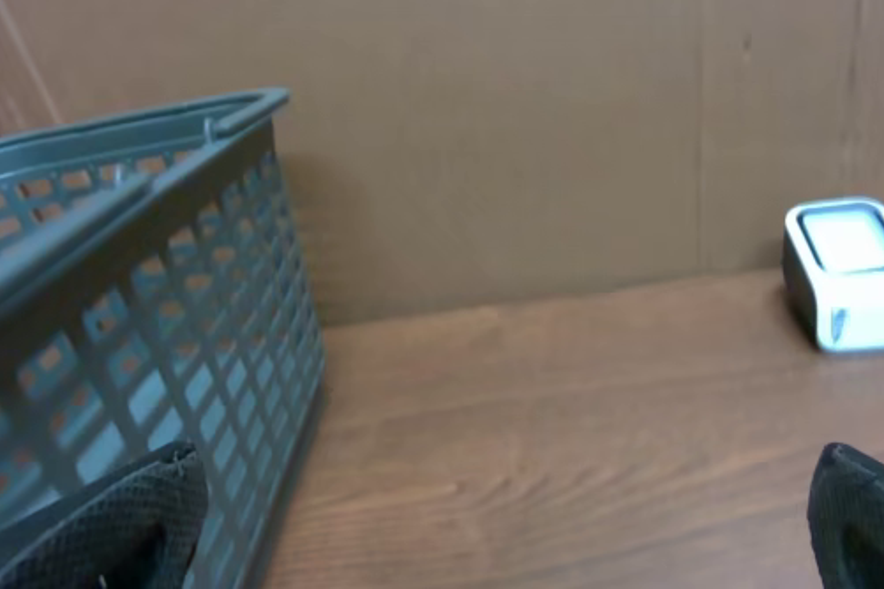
How far must you still advance to be level with the basket located at 127,335?
[A] 14.2 cm
[B] 58.4 cm
[C] 7.0 cm
[D] 28.8 cm
[A]
To grab the basket located at 127,335, do I steer left or right?
[A] left
[B] right
[A]
